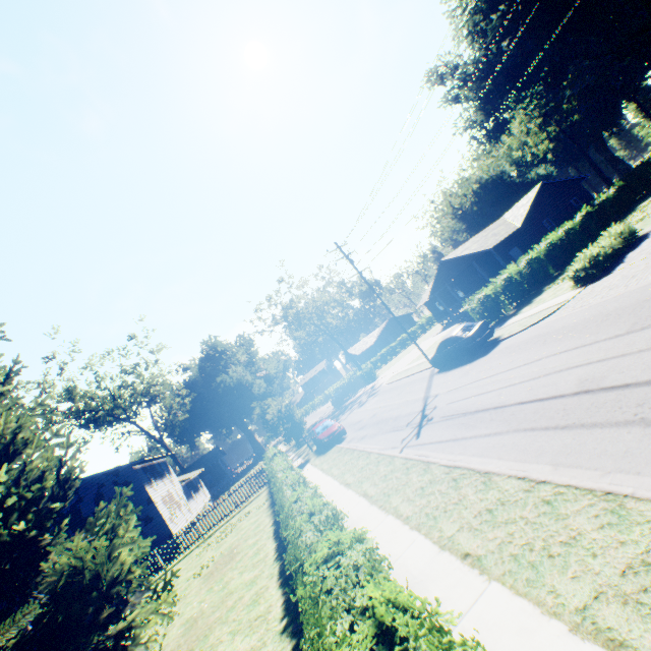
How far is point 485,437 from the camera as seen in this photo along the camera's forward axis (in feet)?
28.8

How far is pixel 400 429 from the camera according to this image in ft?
49.2

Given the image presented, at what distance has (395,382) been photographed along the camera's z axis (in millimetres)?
29766

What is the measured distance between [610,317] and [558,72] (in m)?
40.4

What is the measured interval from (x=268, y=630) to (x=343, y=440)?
47.6 feet

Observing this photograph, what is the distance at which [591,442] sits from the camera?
5.90 metres

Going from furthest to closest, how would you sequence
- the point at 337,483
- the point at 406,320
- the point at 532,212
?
1. the point at 406,320
2. the point at 532,212
3. the point at 337,483

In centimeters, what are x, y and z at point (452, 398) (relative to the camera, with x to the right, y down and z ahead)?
(540, 310, 1389)

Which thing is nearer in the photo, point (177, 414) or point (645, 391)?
point (645, 391)

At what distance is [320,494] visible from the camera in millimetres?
7770

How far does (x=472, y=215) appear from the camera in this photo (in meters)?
63.0

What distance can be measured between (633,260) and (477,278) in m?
25.0

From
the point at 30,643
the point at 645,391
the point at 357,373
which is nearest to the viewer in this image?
the point at 645,391

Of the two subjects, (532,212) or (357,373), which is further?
(357,373)

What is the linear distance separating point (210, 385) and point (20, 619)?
66328 millimetres

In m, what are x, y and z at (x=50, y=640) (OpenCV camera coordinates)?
(-7.07, 8.09, 8.36)

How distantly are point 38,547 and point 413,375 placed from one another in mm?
23005

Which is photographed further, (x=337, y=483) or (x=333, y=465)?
(x=333, y=465)

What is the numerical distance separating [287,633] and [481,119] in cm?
5594

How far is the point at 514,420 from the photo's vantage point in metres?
8.55

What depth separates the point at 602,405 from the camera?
21.8 ft

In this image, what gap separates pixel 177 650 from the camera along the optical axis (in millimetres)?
9766

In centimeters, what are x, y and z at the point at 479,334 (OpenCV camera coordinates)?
(841, 47, 1777)
